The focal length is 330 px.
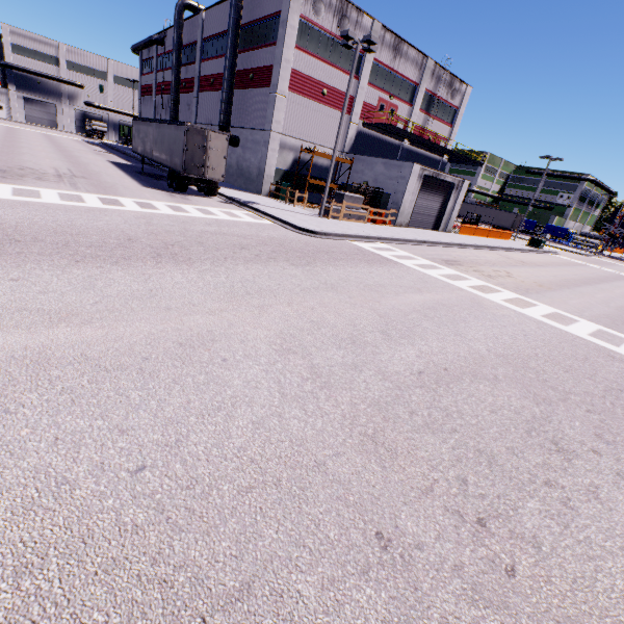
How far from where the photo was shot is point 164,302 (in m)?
6.53

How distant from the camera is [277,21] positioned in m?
24.6

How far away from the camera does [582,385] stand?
286 inches

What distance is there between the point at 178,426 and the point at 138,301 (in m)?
3.50

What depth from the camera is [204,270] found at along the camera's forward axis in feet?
28.5

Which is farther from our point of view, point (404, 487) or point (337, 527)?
point (404, 487)

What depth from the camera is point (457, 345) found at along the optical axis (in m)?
7.75

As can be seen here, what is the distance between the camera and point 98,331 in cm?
511

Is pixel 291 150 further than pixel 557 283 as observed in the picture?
Yes

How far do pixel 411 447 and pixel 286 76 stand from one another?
93.0 ft

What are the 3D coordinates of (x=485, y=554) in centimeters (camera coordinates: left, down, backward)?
(-163, 229, -318)

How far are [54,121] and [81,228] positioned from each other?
8007 centimetres

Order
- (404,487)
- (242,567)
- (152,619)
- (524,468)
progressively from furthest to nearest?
(524,468), (404,487), (242,567), (152,619)

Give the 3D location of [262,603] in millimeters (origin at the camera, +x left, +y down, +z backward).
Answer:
(365, 2136, -2426)

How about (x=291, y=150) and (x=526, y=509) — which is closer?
(x=526, y=509)

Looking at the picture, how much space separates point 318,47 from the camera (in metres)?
25.7

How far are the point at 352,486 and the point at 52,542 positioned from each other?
2621 mm

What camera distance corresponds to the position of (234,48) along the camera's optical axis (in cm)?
2650

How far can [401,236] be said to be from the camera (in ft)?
73.7

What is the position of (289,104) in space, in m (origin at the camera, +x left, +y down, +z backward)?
(1.79, -16.25, -26.06)

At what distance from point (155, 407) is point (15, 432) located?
128cm

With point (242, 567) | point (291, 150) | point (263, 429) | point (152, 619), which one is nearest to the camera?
point (152, 619)

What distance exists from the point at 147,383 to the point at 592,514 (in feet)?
18.4
